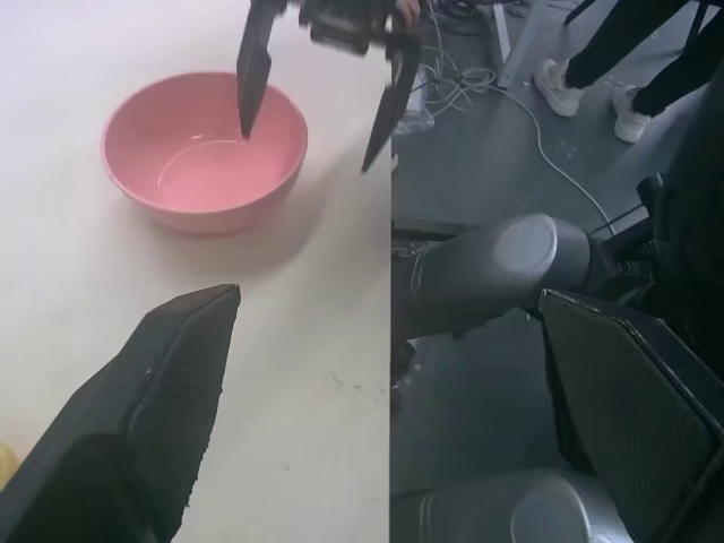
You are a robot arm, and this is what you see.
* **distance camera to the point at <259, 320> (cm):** 28.0
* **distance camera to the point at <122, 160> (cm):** 29.1
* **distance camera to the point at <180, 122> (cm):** 31.9
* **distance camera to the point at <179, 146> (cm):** 32.4
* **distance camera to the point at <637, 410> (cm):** 6.8
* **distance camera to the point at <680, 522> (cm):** 6.3
